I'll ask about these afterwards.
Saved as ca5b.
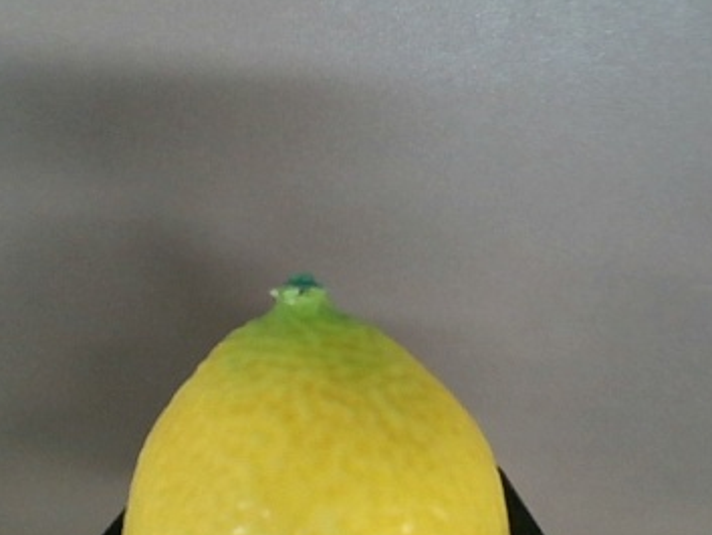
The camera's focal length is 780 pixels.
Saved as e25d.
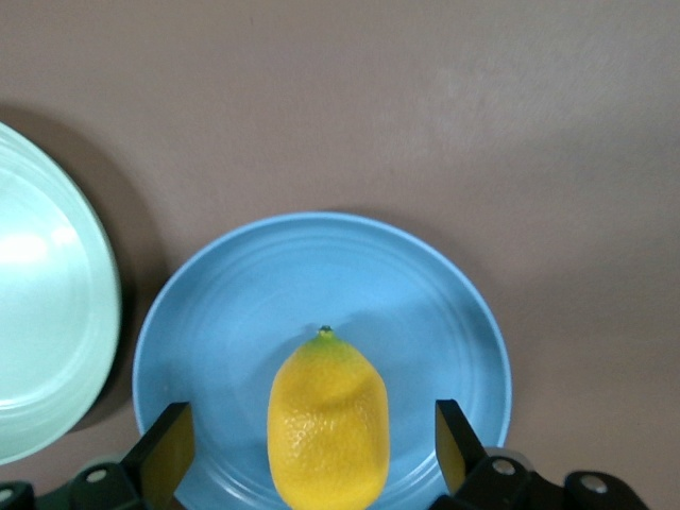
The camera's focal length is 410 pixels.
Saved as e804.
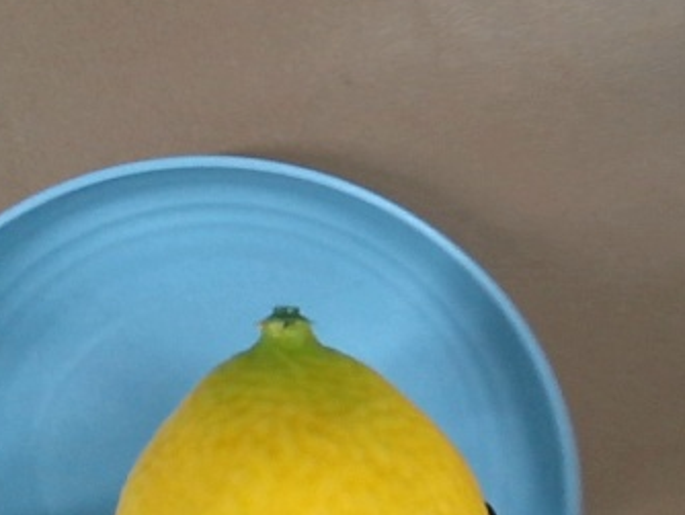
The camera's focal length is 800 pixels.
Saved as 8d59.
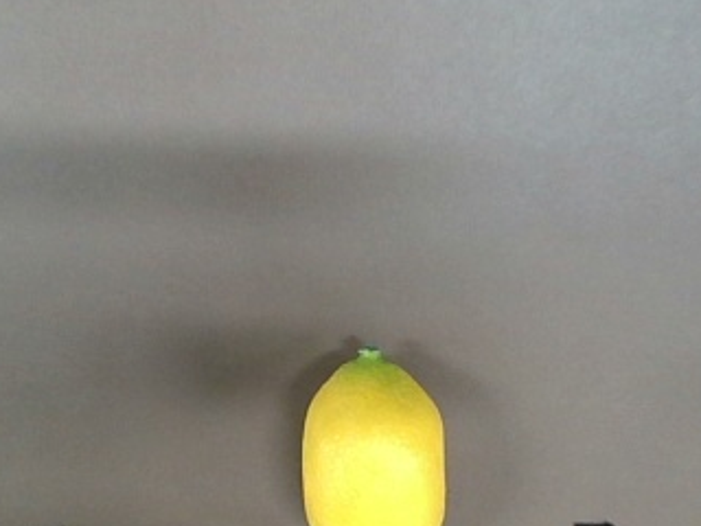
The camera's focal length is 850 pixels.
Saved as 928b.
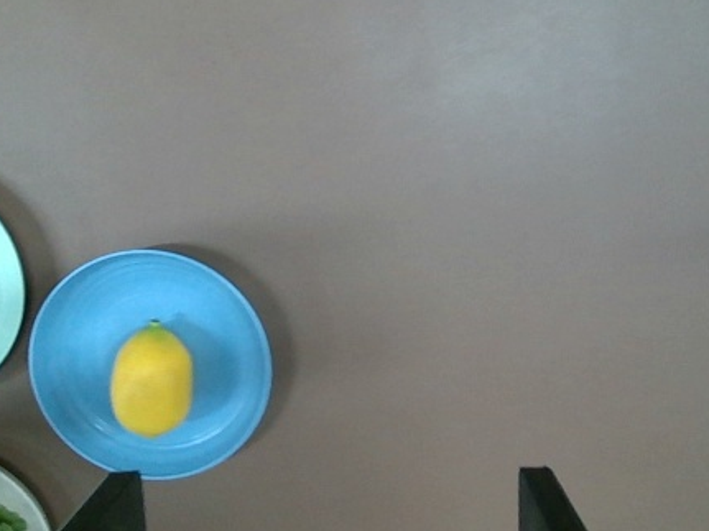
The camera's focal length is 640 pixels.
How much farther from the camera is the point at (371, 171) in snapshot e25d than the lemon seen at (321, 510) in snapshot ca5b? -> 0.118 m
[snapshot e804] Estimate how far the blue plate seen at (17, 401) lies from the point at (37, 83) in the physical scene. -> 0.088 m
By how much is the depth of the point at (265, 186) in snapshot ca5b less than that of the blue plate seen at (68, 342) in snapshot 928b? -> 0.291 m
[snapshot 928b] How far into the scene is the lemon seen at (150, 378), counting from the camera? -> 0.490 m
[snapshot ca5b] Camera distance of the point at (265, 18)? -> 0.231 m
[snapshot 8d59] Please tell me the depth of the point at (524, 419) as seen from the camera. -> 0.378 m
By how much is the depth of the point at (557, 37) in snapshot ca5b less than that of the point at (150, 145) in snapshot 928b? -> 0.286 m
